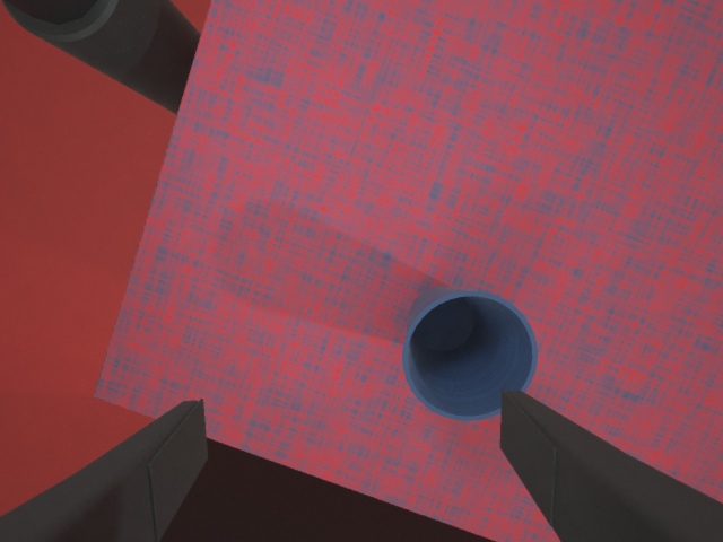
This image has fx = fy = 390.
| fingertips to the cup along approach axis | 17.8 centimeters |
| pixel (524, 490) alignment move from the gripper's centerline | 14.3 centimeters right, then 17.0 centimeters down |
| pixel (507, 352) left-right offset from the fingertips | 9.9 centimeters right |
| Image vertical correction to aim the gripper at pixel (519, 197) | up |
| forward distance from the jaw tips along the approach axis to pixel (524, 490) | 18.9 centimeters |
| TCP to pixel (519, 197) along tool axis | 19.5 centimeters |
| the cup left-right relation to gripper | right |
